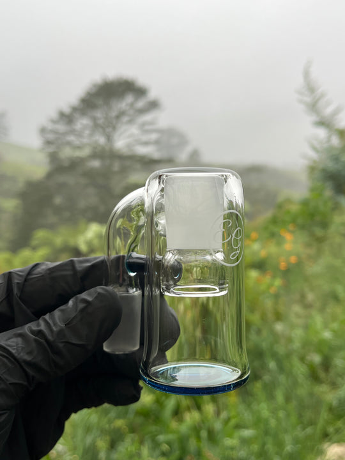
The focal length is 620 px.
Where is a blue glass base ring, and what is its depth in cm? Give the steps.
Position in the image: (194, 378)
Edge pixels: (142, 377), (248, 378)
Size in pixels = √((248 - 142)² + (378 - 377)²) = 106 px
Physical size ≈ 3.8 cm
Depth = focal length · physical size / size in pixels = 620 · 3.8 / 106 = 22.2 cm
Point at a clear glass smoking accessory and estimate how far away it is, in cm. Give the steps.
Position in the image: (191, 277)
Edge pixels: (182, 168), (199, 392)
Size in pixels = √((199 - 182)² + (392 - 168)²) = 225 px
Physical size ≈ 8.2 cm
Depth = focal length · physical size / size in pixels = 620 · 8.2 / 225 = 22.6 cm
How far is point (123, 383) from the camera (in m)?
0.269
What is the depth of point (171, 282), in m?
0.228
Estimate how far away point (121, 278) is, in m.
0.249
